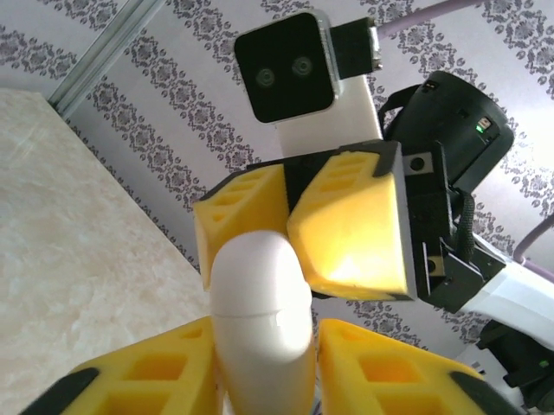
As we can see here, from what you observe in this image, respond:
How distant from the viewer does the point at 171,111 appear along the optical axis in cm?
72.2

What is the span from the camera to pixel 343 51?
150mm

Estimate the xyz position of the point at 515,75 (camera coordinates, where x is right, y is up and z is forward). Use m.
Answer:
(0.436, 0.241, 0.601)

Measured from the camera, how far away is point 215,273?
0.246ft

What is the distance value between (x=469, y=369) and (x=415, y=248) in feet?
0.287

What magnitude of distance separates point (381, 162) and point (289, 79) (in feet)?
0.216

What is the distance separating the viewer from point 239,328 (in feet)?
0.229

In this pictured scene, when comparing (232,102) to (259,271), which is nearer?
(259,271)

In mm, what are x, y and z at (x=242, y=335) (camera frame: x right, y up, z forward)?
(-6, -25, 69)

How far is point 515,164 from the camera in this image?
62.6 cm

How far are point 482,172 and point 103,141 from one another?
2.472 feet

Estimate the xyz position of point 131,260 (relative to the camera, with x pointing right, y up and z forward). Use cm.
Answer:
(-23.1, -8.3, 55.9)

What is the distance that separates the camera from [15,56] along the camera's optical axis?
1.929ft

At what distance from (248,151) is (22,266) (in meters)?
0.440

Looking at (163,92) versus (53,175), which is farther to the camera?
(163,92)

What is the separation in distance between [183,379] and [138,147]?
2.493ft

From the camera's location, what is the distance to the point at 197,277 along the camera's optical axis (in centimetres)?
67.9

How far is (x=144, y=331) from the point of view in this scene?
479mm

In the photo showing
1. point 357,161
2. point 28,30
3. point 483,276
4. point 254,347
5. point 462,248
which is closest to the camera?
point 254,347

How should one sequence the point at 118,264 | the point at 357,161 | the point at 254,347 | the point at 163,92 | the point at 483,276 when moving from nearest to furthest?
the point at 254,347 < the point at 357,161 < the point at 483,276 < the point at 118,264 < the point at 163,92

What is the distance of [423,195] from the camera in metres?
0.148

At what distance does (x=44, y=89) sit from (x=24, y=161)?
0.263m

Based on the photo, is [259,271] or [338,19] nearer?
[259,271]
